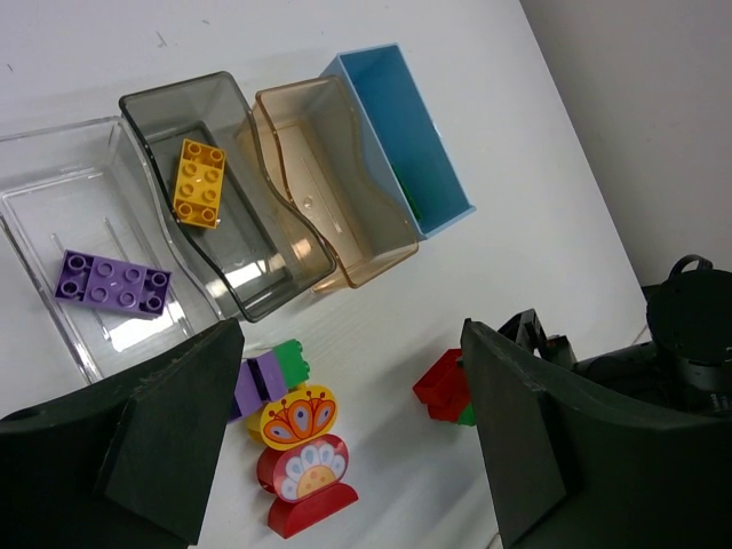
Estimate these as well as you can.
Prompt: How far does the camera sit from the spot at pixel (80, 161)?
Response: 305 millimeters

Prompt: What depth does the camera see the purple brick at (112, 283) at?
Response: 285 millimeters

Prompt: Quick one: depth of the grey bin at (246, 280)?
Response: 358 millimeters

